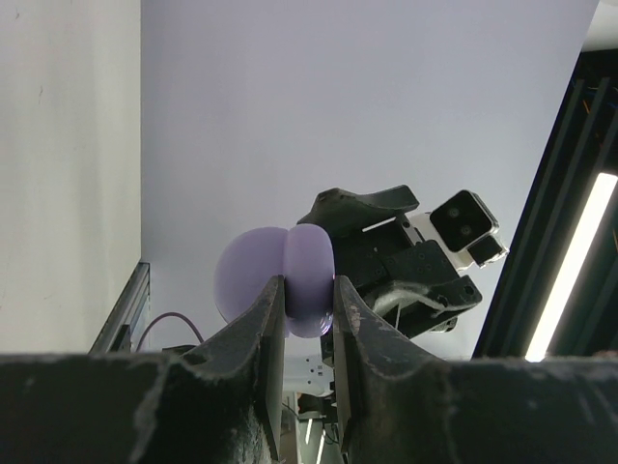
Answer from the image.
I'd like the distance from the camera to pixel column 561, row 152. Report lengths in centimetres. A rough figure will do. Write numbers in words. -> Two hundred eighteen centimetres.
what's the gap in depth from pixel column 260, row 354 to pixel column 456, row 74
Report lengths in centimetres. A rough figure will do. Write numbers in words. -> Seventy-two centimetres.
distance camera pixel column 483, row 191
Report lengths in centimetres. A rough figure will do. Write numbers in words. -> Ninety-two centimetres.
Is it the case that pixel column 229, row 355 is closer to the camera than pixel column 164, row 132? -> Yes.
